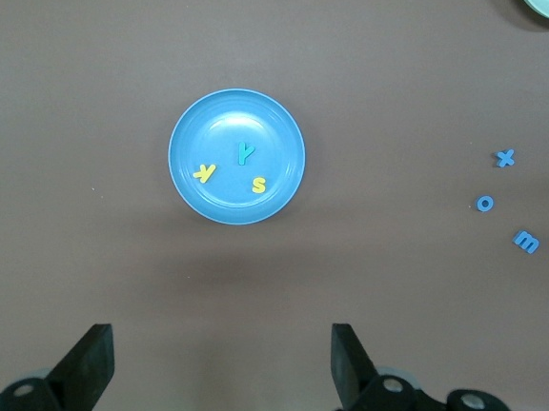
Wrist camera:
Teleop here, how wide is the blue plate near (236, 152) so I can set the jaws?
19.7 centimeters.
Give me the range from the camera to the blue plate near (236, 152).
55.4 centimeters.
